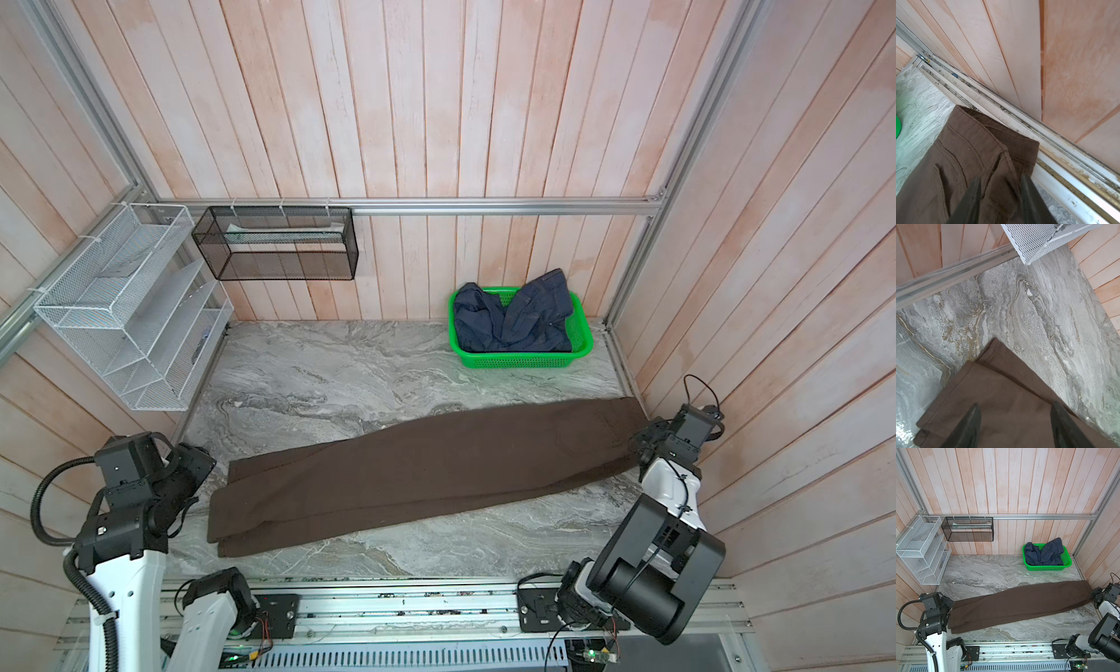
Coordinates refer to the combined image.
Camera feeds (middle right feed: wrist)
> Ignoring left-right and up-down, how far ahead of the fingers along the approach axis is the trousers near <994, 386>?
14.5 cm.
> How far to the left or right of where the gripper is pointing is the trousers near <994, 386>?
Left 4.3 cm.
